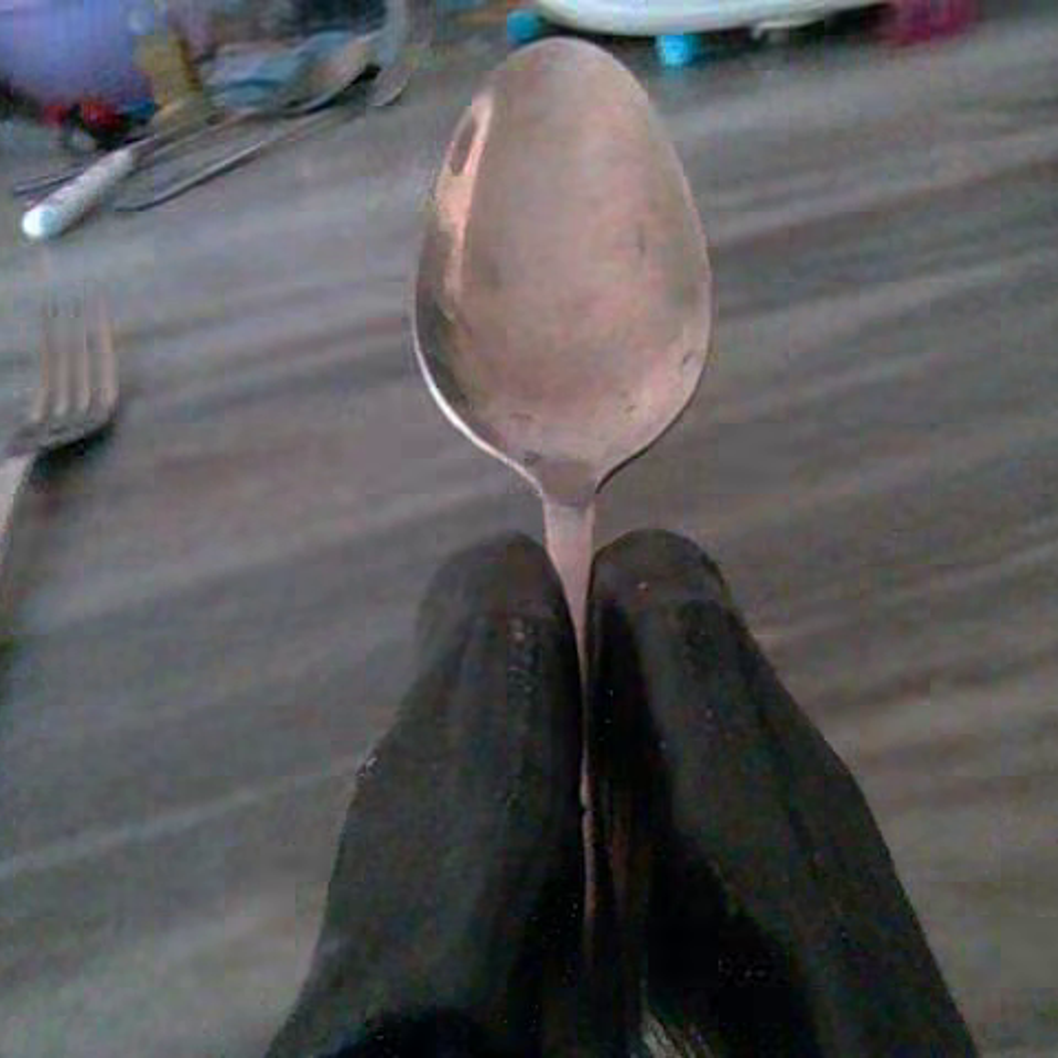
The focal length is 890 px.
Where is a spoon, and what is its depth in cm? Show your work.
Pixel: (560, 252)
Edge pixels: (415, 302), (686, 400)
Size in the image = √((686 − 415)² + (400 − 302)²) = 288 px
True size ≈ 4.0 cm
Distance from the camera = focal length × true size / size in the image = 890 × 4.0 / 288 = 12.4 cm
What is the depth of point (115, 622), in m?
0.147
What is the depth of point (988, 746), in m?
0.107
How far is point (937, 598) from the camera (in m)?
0.124
